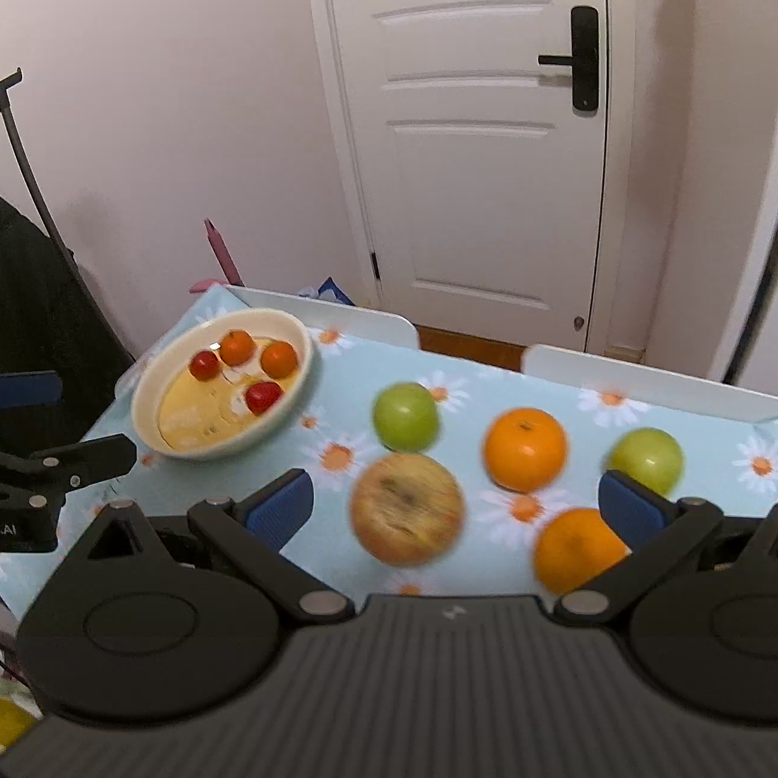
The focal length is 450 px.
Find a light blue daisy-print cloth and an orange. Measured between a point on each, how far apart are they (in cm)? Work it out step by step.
Light blue daisy-print cloth: at (741, 465), depth ≈ 29.8 cm
Orange: at (525, 444), depth ≈ 29.2 cm
Gap in the image plane ≈ 18.6 cm
Depth gap = 29.8 - 29.2 = 0.6 cm
Straight-line distance = sqrt(gap in the image plane^2 + depth gap^2) = sqrt(18.6^2 + 0.6^2) = 18.6 cm
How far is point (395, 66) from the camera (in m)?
1.026
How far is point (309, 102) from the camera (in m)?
1.089
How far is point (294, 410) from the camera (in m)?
0.389
